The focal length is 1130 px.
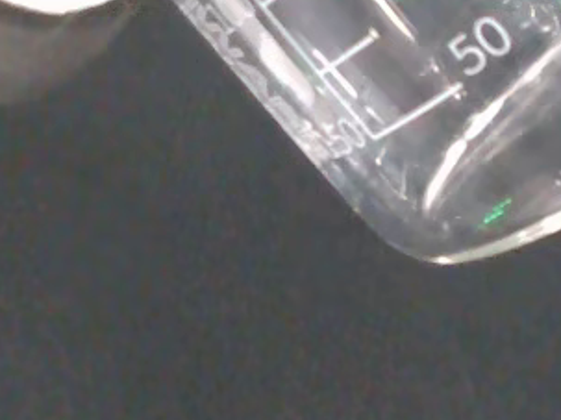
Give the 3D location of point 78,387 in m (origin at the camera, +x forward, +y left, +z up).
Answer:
(0.261, 0.047, -0.041)

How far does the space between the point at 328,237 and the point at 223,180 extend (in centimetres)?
3.0

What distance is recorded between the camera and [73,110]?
0.26m

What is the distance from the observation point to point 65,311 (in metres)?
0.26

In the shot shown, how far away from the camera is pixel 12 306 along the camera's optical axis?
0.26m

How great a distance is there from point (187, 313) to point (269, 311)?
2.0 cm

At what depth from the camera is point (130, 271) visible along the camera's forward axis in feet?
0.87

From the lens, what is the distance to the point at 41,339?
0.852 feet

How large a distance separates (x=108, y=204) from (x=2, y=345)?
0.04m

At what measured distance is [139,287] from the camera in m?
0.27

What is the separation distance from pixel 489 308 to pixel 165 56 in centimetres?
10.4

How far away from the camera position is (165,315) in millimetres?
268

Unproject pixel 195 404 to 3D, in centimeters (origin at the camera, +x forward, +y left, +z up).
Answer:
(26.9, 2.0, -4.7)

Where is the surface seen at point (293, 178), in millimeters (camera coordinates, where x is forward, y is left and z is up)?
(279, -3, 8)

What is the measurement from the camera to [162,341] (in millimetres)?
267

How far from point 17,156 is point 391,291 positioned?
0.10m

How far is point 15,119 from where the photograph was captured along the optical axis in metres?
0.26

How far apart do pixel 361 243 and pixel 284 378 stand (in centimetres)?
3.9
